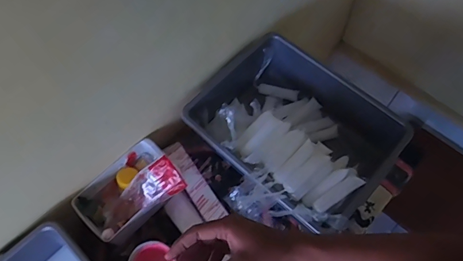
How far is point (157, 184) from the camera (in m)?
0.710
